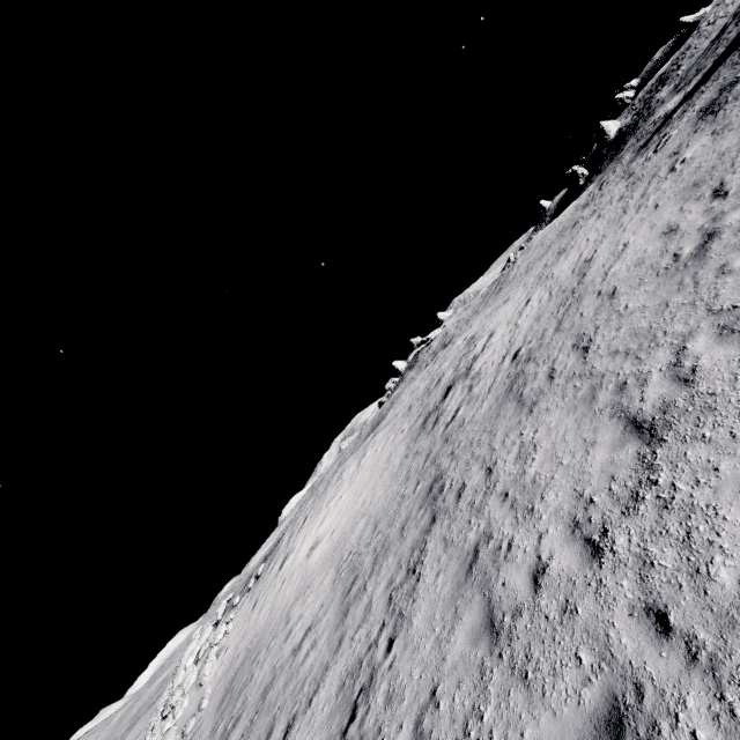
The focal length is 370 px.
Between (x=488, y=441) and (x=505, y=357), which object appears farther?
(x=505, y=357)

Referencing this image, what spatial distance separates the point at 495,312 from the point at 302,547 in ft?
61.8

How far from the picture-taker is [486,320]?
26.3 metres

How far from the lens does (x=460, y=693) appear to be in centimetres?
575

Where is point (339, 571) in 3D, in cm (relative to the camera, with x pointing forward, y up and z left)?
(1355, -739, 112)

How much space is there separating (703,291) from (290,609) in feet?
53.5

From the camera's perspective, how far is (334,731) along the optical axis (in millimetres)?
7762

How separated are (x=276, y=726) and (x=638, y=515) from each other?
10732 millimetres

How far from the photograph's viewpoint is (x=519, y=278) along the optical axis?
1109 inches

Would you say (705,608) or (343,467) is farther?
(343,467)

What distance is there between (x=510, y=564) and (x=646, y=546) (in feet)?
8.13

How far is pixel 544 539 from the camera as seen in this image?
643cm

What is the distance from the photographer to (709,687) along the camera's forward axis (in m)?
3.45

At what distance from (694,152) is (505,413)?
450 inches

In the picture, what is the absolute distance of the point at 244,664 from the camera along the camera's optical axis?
14672 millimetres

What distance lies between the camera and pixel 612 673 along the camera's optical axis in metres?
4.19

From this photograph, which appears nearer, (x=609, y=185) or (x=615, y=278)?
(x=615, y=278)

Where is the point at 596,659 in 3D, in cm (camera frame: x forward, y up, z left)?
(443, -347, -271)

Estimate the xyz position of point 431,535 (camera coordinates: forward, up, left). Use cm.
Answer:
(984, -441, -165)

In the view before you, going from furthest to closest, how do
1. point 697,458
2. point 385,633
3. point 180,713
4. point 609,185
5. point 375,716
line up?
point 609,185 > point 180,713 > point 385,633 > point 375,716 > point 697,458

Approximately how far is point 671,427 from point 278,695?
12.6 metres

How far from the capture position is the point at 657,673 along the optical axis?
385 cm

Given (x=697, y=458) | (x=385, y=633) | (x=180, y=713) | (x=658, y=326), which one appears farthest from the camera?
(x=180, y=713)
